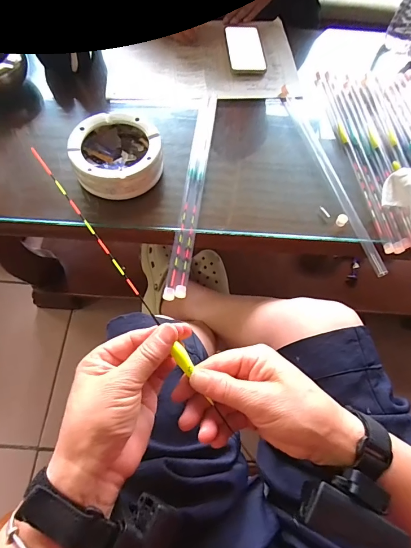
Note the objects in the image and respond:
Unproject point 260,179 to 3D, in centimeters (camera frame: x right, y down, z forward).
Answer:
(9.5, -16.2, 59.1)

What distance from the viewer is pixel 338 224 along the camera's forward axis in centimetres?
53.8

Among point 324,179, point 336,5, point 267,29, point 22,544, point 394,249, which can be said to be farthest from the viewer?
point 336,5

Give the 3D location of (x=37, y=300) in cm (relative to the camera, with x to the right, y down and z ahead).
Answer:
(-44.1, 6.9, 90.0)

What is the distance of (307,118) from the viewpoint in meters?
0.65

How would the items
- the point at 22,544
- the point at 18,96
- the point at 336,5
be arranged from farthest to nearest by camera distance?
the point at 336,5 → the point at 18,96 → the point at 22,544

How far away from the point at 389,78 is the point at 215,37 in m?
0.37

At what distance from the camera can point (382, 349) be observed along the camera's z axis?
1.01 meters

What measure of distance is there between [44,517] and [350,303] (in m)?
0.85

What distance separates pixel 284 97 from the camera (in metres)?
0.67

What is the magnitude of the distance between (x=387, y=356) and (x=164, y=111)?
89.2 centimetres

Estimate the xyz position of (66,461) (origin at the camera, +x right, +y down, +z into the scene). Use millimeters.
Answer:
(-95, 128, 235)

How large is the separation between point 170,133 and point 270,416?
0.52 metres

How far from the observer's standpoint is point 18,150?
59.2 cm

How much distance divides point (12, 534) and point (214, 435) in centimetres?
14.7

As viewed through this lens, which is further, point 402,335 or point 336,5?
point 336,5

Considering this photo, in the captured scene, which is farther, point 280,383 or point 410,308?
point 410,308

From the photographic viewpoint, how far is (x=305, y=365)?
16.60 inches

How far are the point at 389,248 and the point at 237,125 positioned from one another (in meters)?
0.34

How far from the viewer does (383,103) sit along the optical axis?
655mm

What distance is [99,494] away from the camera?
0.24m

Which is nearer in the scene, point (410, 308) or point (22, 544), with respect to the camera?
point (22, 544)

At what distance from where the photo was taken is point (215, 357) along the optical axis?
0.973ft
